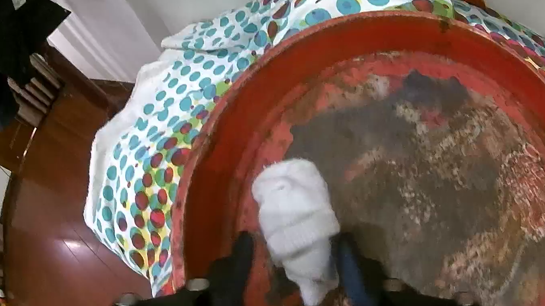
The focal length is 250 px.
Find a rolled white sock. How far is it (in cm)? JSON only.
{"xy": [295, 212], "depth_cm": 10.4}
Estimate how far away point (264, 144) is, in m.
0.170
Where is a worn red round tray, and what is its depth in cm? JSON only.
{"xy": [203, 151], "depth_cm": 13.3}
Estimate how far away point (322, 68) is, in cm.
18.3
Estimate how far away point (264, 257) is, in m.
0.143
